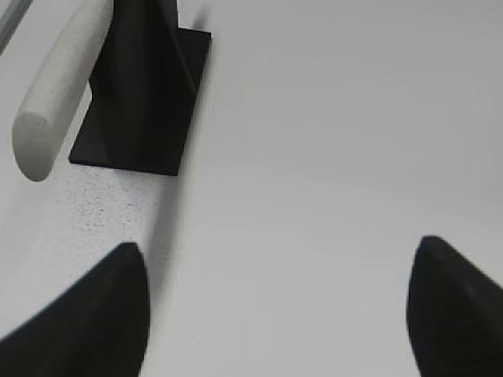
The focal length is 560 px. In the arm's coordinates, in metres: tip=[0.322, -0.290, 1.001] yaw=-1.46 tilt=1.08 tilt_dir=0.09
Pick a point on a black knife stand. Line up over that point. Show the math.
Black knife stand: pixel (144, 65)
Going straight down, the gripper lands: below the picture
Gap right in the picture ≈ -0.085 m
Gap up in the picture ≈ 0.247 m
Picture right, in the arm's axes = (cos(yaw), sin(yaw)) = (cos(-1.46), sin(-1.46)) = (0.111, -0.994)
Picture up, in the arm's axes = (-sin(yaw), cos(yaw)) = (0.994, 0.111)
Move = gap right × picture right + gap up × picture up = -0.085 × (0.111, -0.994) + 0.247 × (0.994, 0.111) = (0.236, 0.112) m
New position = tip + move = (0.322, -0.290) + (0.236, 0.112) = (0.558, -0.178) m
Distance to move = √(0.236² + 0.112²) = 0.261 m
Lined up to begin with (within 0.02 m)? 0.261 ≥ 0.02, so no
